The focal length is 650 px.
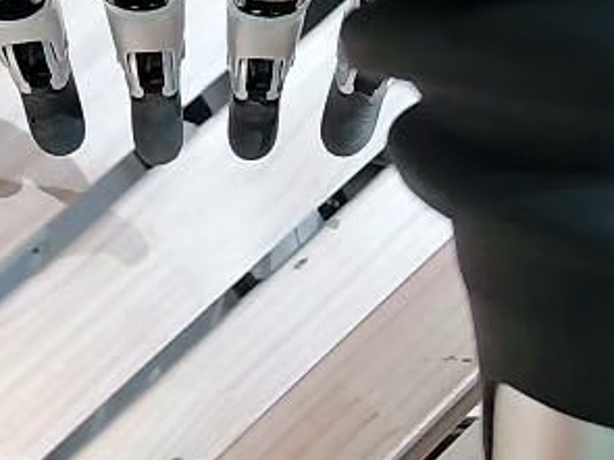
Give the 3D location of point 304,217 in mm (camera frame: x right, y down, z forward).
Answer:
(-2, -5, 277)

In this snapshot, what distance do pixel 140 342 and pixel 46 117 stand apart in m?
0.125

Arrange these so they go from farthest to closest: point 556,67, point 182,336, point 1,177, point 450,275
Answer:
point 450,275 > point 182,336 > point 1,177 > point 556,67

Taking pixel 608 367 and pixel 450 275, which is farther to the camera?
pixel 450 275

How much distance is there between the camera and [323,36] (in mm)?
250

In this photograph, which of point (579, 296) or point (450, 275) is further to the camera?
point (450, 275)

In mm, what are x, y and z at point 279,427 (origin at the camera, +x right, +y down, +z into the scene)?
(-12, 90, 291)

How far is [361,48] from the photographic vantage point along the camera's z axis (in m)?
0.066

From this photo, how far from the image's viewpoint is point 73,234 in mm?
221

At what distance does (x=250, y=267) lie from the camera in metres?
0.271

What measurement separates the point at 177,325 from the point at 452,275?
13.3cm

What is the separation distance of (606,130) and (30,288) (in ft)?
0.680

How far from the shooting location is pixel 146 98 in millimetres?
159

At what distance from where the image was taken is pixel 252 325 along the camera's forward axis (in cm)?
28.2

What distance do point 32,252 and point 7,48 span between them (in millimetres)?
100

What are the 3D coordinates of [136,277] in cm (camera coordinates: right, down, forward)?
(-6.5, 1.8, 24.1)

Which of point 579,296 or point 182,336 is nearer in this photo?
point 579,296

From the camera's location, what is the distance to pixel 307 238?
282 millimetres

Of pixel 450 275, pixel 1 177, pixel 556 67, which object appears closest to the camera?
pixel 556 67

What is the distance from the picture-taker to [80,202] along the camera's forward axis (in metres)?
0.220

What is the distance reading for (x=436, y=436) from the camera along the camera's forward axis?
0.868ft

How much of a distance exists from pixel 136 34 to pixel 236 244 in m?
0.129

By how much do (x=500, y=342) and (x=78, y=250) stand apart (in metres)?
0.191
